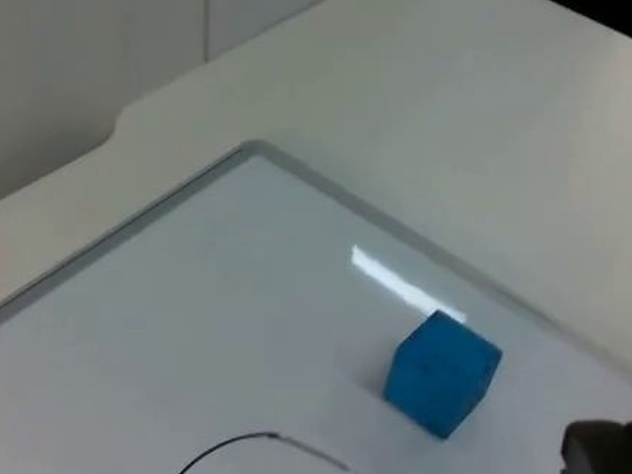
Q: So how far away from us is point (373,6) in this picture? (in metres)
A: 0.984
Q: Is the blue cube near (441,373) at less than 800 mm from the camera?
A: Yep.
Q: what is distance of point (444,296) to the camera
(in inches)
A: 26.4
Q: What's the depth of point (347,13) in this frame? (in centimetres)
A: 96.4
